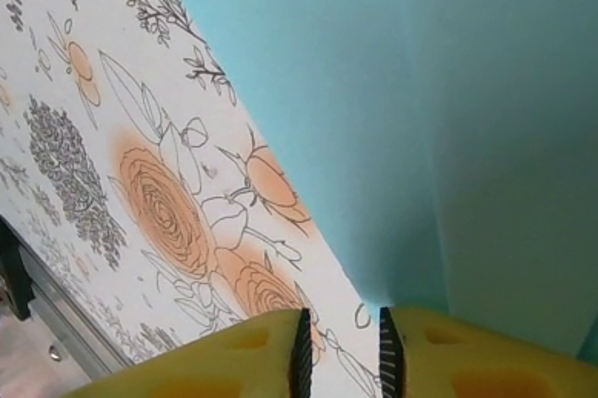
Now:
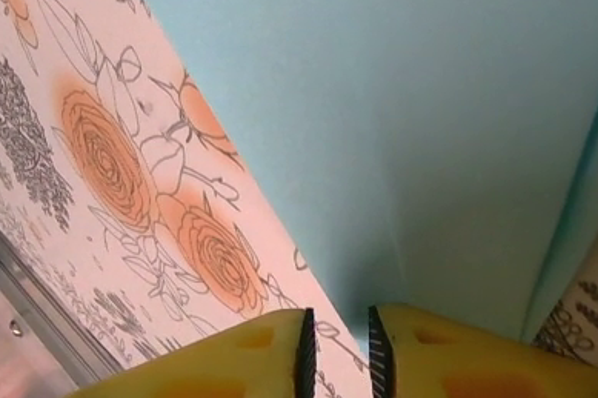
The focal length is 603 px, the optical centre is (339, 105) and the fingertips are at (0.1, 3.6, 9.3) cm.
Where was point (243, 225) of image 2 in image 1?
[304, 284]
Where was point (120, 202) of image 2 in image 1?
[176, 250]
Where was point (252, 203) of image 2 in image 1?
[315, 265]
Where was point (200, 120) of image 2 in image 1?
[266, 189]
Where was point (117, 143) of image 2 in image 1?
[177, 199]
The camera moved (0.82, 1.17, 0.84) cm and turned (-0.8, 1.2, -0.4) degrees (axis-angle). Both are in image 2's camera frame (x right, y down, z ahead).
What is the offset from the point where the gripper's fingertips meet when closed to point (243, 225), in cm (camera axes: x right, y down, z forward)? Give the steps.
Same point in image 1: (304, 284)
Lens distortion: small
Corrected for the turn = (304, 284) rotated by (0.8, -1.2, 0.4) degrees = (290, 275)
Disparity in y = 275 - 225 = 50 px
Pixels from centre = 275 - 105 = 170 px
Depth = (focal length * move down - pixels from centre * move ahead) / disparity = (603 * 1.17 - 170 * 0.84) / 50 = (705.51 - 142.8) / 50 = 562.71 / 50 = 11.3 cm
Right of the camera = (x - centre x) * depth / focal length = (243 - 339) * 11.3 / 603 = -1.8 cm
Down from the camera = (y - centre y) * depth / focal length = (225 - 105) * 11.3 / 603 = 2.2 cm
Offset = (right, down, depth) - fingertips = (-1.8, 2.2, 11.3) - (0.1, 3.6, 9.3) = (-1.9, -1.4, 2.0) cm
Would the fingertips close on that exact spot? no
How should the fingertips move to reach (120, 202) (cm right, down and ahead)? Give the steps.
Same point in image 1: (176, 250)
Lens distortion: small
Corrected for the turn = (176, 250) rotated by (0.8, -1.2, 0.4) degrees = (162, 241)
Disparity in x = 162 - 120 = 42 px
Pixels from centre = 162 - 339 = -177 px
Depth = (focal length * move right - pixels from centre * move ahead) / disparity = (603 * 0.82 - (-177) * 0.84) / 42 = (494.46 - (-148.68)) / 42 = 643.14 / 42 = 15.3 cm
Right of the camera = (x - centre x) * depth / focal length = (120 - 339) * 15.3 / 603 = -5.6 cm
Down from the camera = (y - centre y) * depth / focal length = (202 - 105) * 15.3 / 603 = 2.5 cm
Offset = (right, down, depth) - fingertips = (-5.6, 2.5, 15.3) - (0.1, 3.6, 9.3) = (-5.7, -1.1, 6.0) cm
Would the fingertips close on that exact spot? no
